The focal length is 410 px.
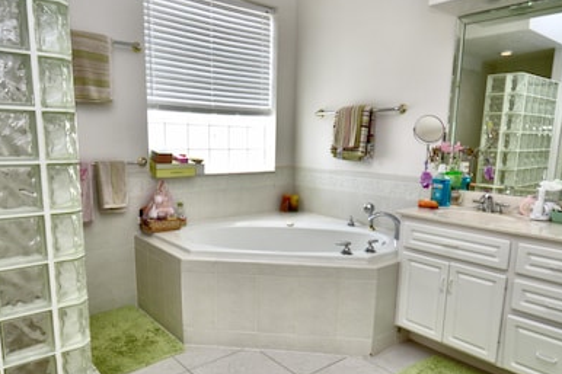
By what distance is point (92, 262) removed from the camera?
282cm

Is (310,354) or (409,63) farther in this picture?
(409,63)

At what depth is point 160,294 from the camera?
2676 millimetres

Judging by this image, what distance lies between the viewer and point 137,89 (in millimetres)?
2942

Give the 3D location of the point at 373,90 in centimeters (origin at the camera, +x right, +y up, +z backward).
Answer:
(70, 72, -322)

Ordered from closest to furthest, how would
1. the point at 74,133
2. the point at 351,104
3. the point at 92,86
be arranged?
the point at 74,133 → the point at 92,86 → the point at 351,104

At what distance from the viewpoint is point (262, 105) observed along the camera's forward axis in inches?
146

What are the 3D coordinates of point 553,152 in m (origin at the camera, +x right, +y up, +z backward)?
(1.53, 0.19, -2.37)

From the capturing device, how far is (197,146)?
3.37 m

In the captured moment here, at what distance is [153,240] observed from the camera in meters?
2.80

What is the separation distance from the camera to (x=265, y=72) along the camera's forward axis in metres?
3.69

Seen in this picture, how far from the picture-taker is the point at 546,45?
2414mm

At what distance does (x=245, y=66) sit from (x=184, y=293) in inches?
78.7

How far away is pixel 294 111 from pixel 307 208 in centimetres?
90

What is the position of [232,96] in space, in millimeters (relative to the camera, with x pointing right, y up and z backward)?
(-405, 733, -3486)

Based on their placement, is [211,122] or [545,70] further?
[211,122]

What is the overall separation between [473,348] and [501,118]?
1390 mm

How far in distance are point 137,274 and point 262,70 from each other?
199 centimetres

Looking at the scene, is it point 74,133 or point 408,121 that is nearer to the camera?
point 74,133

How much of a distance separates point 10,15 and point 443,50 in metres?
2.42

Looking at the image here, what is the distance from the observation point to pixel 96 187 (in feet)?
9.16

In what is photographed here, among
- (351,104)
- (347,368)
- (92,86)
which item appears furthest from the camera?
(351,104)

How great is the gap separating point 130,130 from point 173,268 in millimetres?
1070
